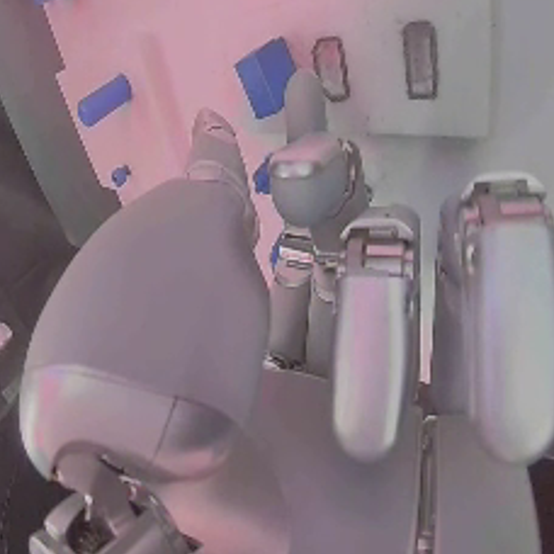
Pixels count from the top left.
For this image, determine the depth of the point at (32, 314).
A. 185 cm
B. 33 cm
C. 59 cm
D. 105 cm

D

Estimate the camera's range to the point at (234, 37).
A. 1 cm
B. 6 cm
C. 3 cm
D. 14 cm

D

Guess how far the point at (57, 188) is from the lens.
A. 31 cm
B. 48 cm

B

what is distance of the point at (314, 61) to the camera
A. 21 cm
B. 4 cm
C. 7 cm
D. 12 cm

D

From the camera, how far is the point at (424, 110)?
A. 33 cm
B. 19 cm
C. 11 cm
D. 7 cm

C

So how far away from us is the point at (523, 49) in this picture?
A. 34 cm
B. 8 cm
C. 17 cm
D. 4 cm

B

